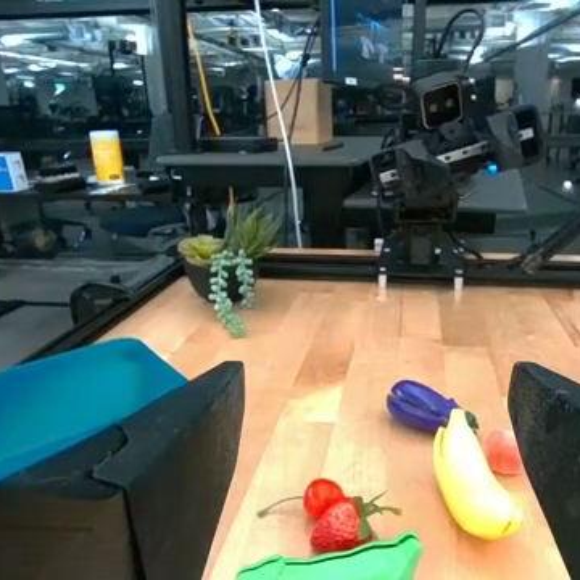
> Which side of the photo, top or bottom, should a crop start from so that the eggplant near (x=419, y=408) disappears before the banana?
top
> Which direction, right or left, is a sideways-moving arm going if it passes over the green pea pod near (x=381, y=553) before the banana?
right
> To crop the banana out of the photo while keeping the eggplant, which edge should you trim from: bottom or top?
bottom
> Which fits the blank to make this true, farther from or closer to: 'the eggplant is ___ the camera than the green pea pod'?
farther from
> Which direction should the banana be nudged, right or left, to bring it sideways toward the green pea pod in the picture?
left
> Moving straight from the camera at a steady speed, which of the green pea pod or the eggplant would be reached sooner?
the green pea pod
